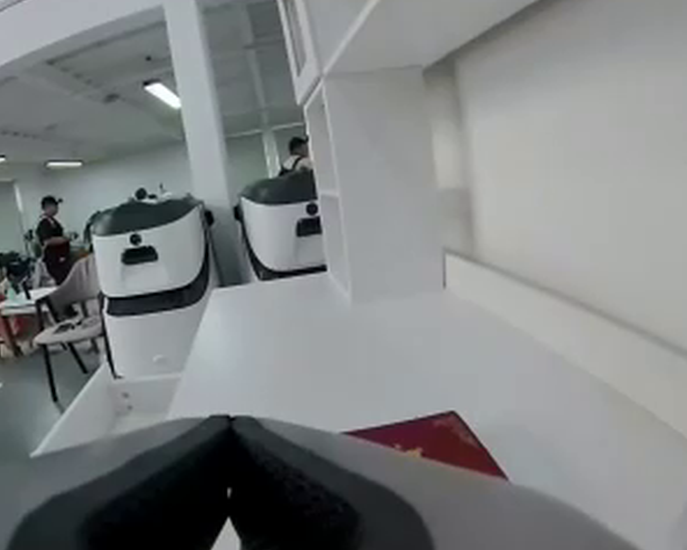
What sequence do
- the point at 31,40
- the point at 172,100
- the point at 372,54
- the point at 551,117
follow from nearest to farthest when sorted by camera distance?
the point at 551,117, the point at 372,54, the point at 31,40, the point at 172,100

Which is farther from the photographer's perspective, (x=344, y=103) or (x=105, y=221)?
(x=105, y=221)

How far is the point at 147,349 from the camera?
138.9 centimetres

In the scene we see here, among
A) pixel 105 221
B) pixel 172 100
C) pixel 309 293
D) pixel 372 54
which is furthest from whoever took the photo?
pixel 172 100

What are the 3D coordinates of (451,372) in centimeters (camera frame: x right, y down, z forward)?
(15.8, 13.9, 51.7)

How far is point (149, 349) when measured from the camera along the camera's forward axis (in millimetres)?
1391

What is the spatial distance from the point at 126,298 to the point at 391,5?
1468 mm

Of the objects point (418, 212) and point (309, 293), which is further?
point (309, 293)

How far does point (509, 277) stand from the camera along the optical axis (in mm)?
647

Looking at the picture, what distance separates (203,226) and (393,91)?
3.724ft

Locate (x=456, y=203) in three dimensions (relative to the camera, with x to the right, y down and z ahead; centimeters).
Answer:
(28.4, -17.4, 88.5)

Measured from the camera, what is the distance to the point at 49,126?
3.089 m

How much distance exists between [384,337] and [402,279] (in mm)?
210

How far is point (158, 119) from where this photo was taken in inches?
143.75

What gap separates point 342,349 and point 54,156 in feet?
15.425

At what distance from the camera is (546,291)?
0.572 meters

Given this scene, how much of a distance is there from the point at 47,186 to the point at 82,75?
203.0cm

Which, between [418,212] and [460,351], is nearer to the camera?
[460,351]

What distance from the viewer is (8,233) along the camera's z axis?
341.9 centimetres

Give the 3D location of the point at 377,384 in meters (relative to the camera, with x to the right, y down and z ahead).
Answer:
(0.051, 0.154, 0.506)

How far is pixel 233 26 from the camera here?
2.298 m

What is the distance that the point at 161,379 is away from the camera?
615mm

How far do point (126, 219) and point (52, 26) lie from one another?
5.456ft
